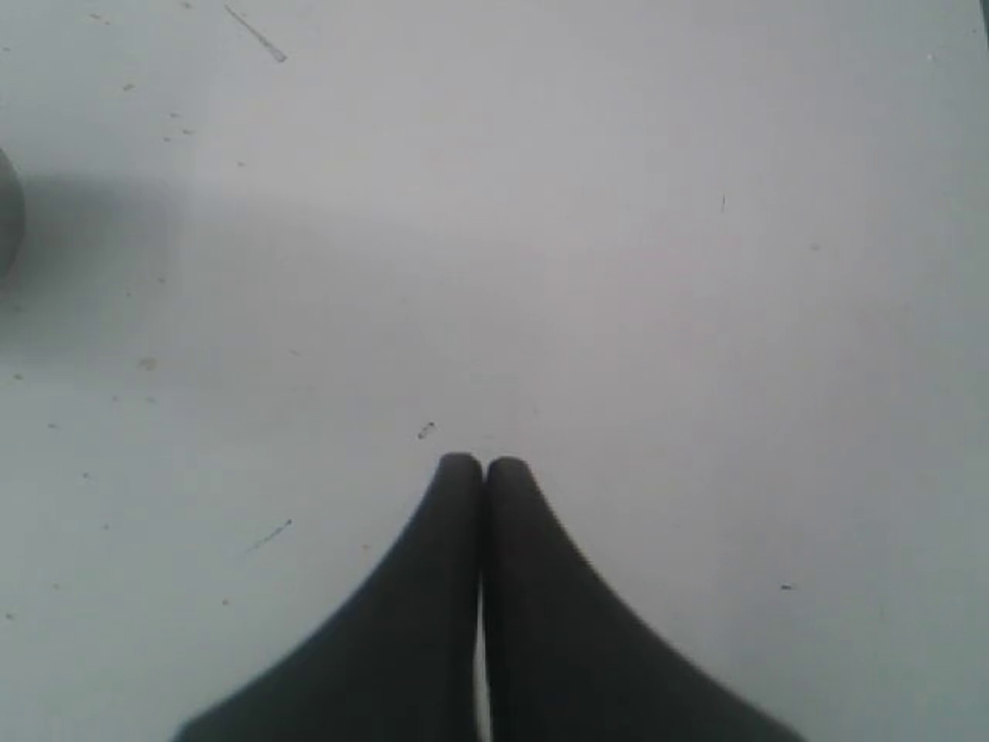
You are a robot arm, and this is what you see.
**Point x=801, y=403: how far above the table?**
0.0 cm.

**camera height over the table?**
29.4 cm.

